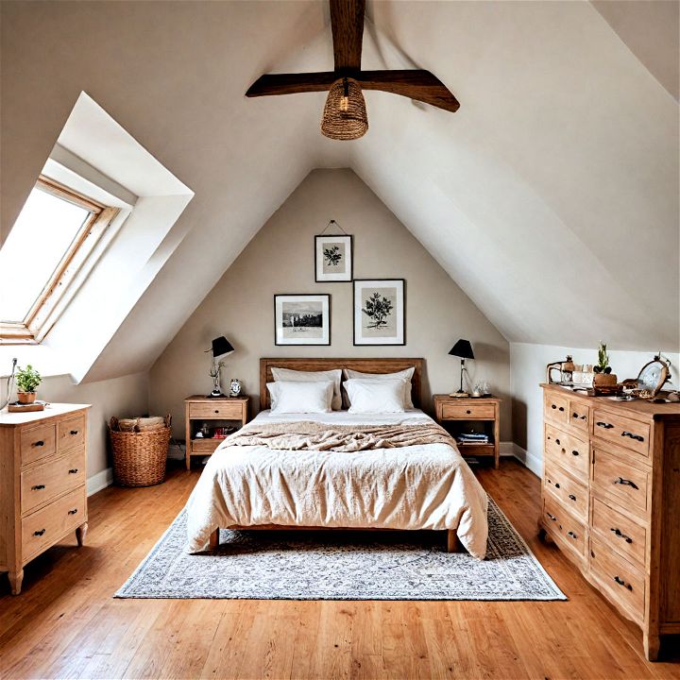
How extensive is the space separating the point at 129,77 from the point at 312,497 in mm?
2322

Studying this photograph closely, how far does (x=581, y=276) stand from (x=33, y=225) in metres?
3.29

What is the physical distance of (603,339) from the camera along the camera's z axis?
3457 mm

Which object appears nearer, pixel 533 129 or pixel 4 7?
pixel 4 7

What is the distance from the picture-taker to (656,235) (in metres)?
2.14

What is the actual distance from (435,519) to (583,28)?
248 cm

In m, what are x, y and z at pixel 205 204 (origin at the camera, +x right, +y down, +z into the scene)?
(-0.95, -0.96, 3.74)

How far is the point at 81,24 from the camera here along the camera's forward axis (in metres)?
1.81

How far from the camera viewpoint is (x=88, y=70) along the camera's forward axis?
2000 millimetres

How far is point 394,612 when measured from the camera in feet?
8.07

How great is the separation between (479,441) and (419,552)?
6.98 feet

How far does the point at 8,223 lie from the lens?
2232 millimetres

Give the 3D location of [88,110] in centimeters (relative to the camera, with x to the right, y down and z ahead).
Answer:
(-110, -100, 231)

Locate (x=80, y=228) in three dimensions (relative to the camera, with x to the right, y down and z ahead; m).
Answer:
(-1.76, -0.76, 3.59)

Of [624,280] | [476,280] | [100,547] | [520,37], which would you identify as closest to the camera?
[520,37]

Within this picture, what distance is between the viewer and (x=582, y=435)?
277 cm

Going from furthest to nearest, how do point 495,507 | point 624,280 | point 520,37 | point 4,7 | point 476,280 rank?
point 476,280
point 495,507
point 624,280
point 520,37
point 4,7

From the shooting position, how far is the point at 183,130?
281 cm

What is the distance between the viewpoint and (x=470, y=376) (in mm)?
5496

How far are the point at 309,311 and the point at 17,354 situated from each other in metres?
2.70

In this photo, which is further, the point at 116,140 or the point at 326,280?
the point at 326,280

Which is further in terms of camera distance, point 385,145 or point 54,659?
point 385,145

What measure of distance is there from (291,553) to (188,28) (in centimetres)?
274
